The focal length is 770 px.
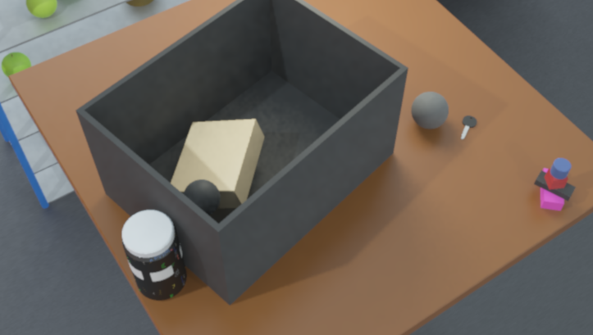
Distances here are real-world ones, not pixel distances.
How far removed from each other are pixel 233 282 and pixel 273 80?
457mm

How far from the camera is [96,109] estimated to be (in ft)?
3.742

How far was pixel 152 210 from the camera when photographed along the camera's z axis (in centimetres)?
110.8

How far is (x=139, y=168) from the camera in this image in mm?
1076

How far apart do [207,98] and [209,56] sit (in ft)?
0.308

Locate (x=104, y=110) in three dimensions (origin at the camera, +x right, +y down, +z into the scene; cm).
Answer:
(-28.8, -8.5, 115.7)

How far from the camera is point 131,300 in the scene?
219.2 cm

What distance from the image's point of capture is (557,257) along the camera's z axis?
227.2cm

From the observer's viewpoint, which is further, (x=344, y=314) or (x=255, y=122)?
(x=255, y=122)

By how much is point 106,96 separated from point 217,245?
29.2 cm

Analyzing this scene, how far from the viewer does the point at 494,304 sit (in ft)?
7.165

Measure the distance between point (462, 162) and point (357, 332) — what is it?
0.374 m

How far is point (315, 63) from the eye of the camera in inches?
52.57

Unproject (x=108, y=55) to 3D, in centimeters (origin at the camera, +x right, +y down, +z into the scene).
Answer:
(-36.2, -21.7, 148.6)

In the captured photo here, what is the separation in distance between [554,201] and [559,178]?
0.156ft

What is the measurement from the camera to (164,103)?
1261 millimetres

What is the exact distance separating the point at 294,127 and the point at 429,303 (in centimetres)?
40.3

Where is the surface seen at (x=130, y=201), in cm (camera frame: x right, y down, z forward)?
(-26.2, 5.3, 121.7)

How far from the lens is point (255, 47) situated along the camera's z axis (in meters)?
1.369
